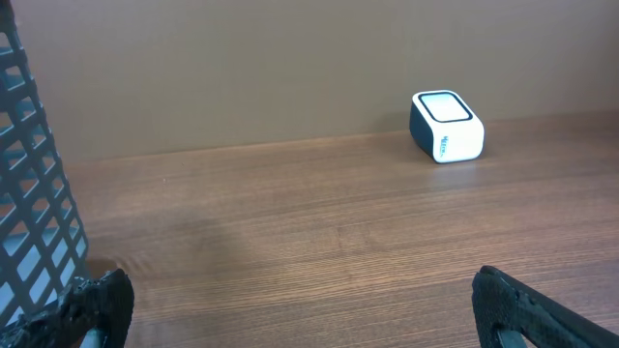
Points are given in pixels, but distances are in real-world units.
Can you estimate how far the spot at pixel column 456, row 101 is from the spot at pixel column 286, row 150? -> 0.315 m
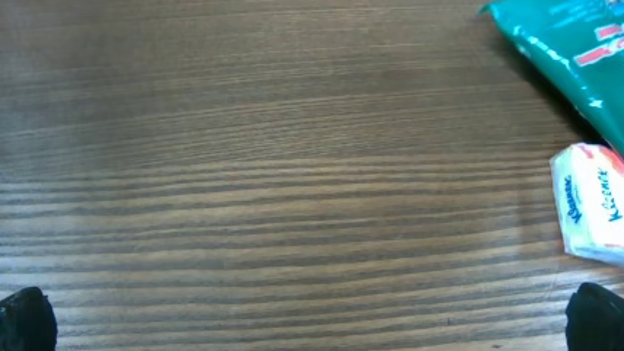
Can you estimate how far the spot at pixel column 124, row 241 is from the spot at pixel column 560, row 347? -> 0.205 m
